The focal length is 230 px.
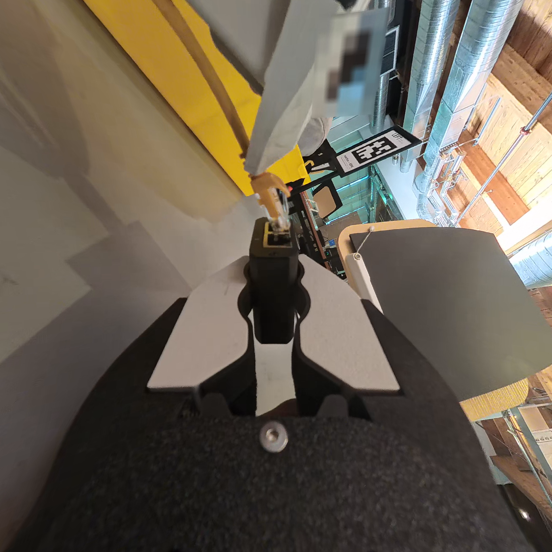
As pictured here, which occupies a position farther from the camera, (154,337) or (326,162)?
(326,162)

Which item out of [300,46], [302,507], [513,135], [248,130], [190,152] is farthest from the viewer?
[513,135]

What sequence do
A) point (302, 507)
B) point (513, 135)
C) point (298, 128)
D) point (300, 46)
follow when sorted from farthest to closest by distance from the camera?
point (513, 135)
point (298, 128)
point (300, 46)
point (302, 507)

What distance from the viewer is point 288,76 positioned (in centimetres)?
7.3

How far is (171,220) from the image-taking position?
0.172 meters

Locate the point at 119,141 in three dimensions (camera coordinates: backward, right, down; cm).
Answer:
(-15.0, -10.1, -8.7)

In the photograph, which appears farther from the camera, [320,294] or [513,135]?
[513,135]

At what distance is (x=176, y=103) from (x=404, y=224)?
423 millimetres

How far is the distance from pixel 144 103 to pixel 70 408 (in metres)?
0.224

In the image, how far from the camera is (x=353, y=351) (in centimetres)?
7.2

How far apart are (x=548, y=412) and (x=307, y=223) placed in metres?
5.161

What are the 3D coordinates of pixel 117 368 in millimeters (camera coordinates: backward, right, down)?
(-66, -45, 27)

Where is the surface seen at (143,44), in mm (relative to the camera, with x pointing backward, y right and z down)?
(-190, -109, -189)

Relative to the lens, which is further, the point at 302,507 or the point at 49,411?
the point at 49,411

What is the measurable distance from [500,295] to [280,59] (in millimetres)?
592

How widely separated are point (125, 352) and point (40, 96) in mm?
132

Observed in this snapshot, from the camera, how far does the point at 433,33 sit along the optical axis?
9.324 feet

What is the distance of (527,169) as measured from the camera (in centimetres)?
310.8

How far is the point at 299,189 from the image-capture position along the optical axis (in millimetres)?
1108

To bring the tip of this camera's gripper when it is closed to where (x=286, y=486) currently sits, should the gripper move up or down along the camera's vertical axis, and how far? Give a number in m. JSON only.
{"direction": "down", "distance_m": 0.048}

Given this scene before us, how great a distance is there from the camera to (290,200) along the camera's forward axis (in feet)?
9.419

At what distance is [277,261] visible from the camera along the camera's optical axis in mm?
96

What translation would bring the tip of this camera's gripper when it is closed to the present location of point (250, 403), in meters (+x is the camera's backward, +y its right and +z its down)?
(-0.040, -0.019, 0.111)

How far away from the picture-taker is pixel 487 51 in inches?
96.42

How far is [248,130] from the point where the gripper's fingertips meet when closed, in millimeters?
198

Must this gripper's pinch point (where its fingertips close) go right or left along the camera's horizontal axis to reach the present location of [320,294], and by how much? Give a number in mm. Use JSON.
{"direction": "right", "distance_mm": 19}
